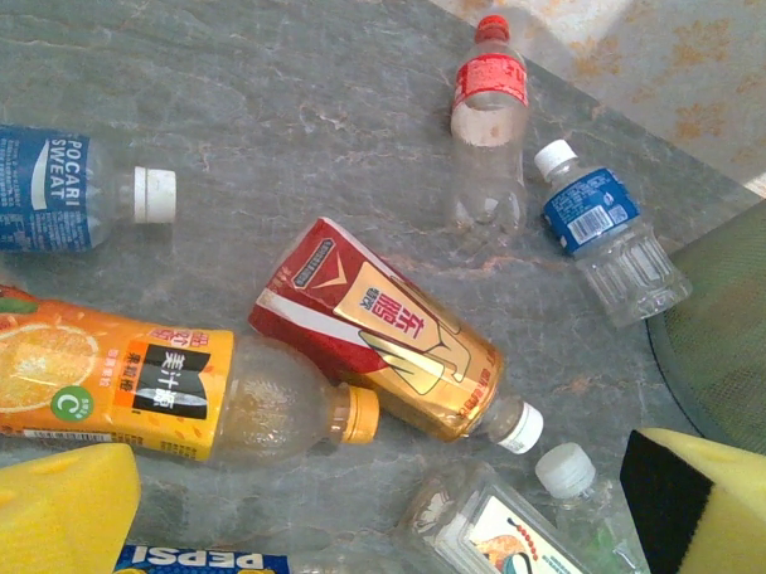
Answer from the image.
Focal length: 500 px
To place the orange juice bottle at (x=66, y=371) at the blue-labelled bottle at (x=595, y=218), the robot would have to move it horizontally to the right in the image.
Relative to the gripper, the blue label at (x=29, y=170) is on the left.
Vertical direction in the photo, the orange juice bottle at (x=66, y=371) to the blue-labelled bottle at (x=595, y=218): up.
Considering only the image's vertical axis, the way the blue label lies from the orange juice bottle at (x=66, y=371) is up.
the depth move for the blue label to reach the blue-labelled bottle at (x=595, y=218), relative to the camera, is farther
